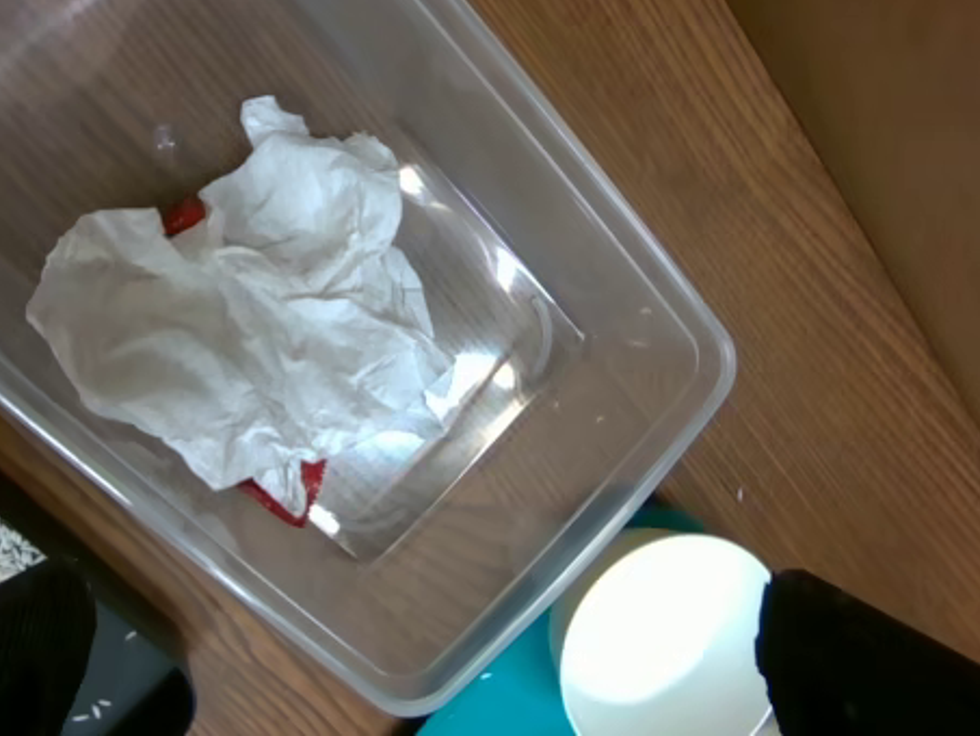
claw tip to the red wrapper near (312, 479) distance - 7.5 in
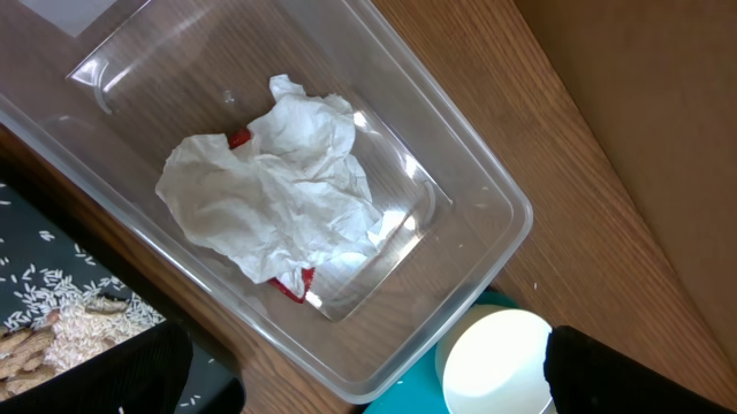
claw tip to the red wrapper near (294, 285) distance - 7.5 in
